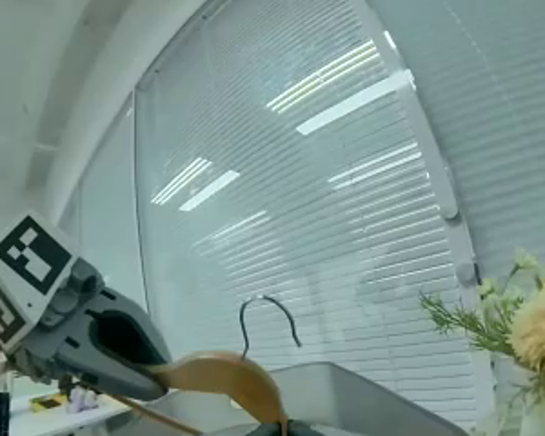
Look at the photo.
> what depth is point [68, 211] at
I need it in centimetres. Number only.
230.9
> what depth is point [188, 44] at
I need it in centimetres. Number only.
118.0
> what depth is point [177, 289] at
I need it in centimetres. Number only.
94.0
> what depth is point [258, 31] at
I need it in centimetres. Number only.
87.3
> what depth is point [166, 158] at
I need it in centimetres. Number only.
110.7
